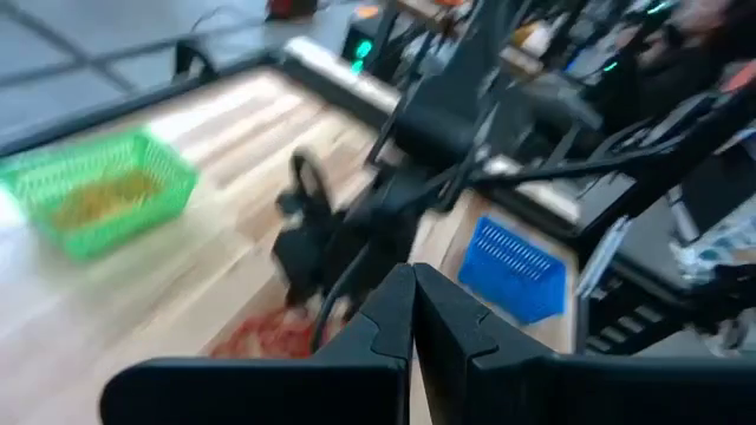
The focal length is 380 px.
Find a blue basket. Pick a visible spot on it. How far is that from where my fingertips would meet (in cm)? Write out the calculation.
Where the fingertips would meet: at (415, 282), depth ≈ 11.0 cm
Blue basket: at (513, 288), depth ≈ 52.6 cm
Forward = object depth - fingertip depth = 52.6 - 11.0 = 41.6 cm
Right of the fingertips ≈ 17.3 cm
Down from the fingertips ≈ 8.2 cm
Distance = √(forward² + right² + down²) = √(41.6² + 17.3² + 8.2²) = 45.8 cm
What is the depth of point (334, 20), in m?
3.471
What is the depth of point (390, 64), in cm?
239.7
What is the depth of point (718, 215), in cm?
281.3
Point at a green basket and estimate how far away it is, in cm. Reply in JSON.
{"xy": [43, 172], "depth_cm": 39.8}
